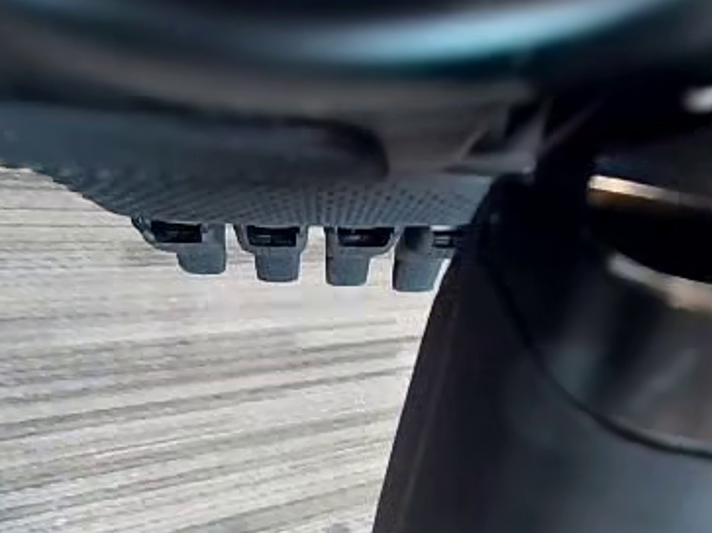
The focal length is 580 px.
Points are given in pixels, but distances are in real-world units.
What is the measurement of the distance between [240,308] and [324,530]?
0.293m

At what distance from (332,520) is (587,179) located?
28.31 inches

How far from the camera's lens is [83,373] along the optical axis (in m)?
0.582

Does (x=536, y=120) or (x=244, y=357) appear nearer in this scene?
(x=536, y=120)

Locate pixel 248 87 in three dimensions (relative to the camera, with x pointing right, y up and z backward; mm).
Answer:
(-9, 15, -52)

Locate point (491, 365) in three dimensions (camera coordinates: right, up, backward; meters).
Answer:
(0.011, -0.008, -0.049)

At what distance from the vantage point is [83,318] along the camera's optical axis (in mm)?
591

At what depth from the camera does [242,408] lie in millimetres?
657

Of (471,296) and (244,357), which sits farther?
(244,357)

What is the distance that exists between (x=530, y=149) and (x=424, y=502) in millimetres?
34

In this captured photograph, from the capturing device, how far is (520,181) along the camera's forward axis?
54 mm

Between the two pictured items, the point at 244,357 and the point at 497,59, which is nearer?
the point at 497,59

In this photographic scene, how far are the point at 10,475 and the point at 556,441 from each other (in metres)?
0.639

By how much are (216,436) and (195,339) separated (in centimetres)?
11.2

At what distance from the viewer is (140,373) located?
60.8 cm

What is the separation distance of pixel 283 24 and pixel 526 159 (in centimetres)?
2.4

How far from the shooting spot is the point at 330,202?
7.5 centimetres

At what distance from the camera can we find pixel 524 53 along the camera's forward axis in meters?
0.049

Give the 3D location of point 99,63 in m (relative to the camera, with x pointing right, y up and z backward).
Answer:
(-0.021, 0.017, -0.050)

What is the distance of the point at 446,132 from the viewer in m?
0.054

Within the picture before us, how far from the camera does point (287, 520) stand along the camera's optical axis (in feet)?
2.174
